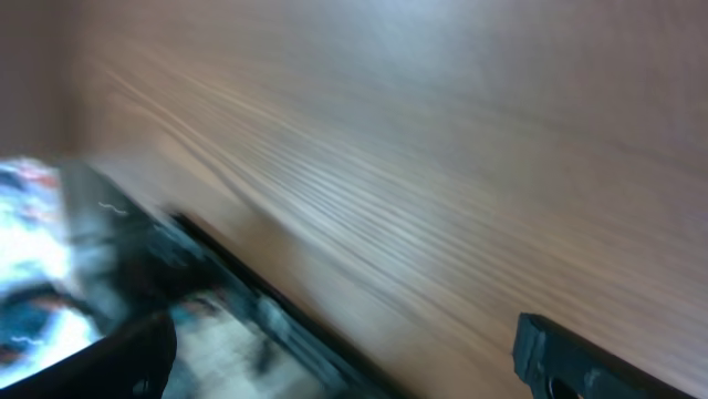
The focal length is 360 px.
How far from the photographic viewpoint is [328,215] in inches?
13.93

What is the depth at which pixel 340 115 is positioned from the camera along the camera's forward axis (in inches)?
12.32

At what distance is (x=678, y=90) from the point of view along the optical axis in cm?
17.5

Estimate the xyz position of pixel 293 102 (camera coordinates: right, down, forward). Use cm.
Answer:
(-5.5, -9.2, 34.6)

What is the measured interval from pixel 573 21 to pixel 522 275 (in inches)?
6.25

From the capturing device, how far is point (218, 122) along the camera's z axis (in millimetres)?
435

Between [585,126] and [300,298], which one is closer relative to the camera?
[585,126]

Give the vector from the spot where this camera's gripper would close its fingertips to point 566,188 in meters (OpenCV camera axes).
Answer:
(0.132, -0.041, 0.122)

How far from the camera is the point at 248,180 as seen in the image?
424 millimetres

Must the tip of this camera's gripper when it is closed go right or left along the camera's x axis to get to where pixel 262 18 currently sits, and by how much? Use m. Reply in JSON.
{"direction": "left", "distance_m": 0.084}

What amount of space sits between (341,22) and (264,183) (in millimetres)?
192

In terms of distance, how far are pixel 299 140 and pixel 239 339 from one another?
10.22 inches

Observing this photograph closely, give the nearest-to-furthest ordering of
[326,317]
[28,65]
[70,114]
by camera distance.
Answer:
[326,317], [28,65], [70,114]

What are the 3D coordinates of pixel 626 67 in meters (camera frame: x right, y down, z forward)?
(0.144, -0.069, 0.185)

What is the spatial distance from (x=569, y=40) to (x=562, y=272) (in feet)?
0.458

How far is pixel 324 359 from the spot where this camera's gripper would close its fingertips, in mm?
326

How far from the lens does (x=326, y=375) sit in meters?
0.389

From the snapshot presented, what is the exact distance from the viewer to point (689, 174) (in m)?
0.181

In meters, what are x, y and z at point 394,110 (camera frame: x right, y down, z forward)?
(0.034, -0.068, 0.278)

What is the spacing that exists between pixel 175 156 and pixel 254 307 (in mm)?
259

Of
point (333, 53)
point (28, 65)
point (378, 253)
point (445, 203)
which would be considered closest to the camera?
point (445, 203)

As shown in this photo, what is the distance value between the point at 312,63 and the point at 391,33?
0.084 meters

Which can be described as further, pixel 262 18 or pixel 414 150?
pixel 262 18

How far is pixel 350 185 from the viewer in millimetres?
326

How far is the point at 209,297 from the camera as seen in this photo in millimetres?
455

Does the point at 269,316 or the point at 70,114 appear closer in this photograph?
the point at 269,316

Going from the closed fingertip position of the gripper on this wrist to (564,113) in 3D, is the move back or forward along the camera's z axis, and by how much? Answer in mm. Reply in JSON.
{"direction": "forward", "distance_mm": 113}
